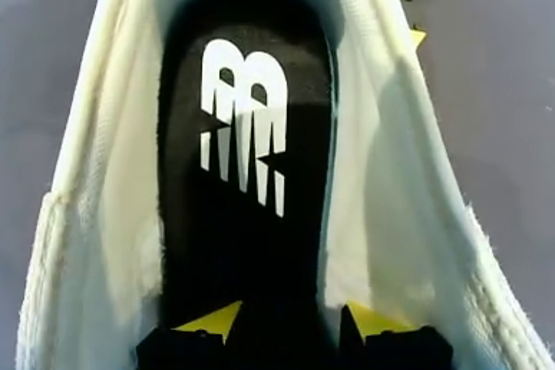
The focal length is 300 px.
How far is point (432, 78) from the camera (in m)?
0.138
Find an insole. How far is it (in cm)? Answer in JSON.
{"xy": [244, 124], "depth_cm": 9.8}
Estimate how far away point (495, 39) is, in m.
0.137
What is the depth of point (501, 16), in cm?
13.6
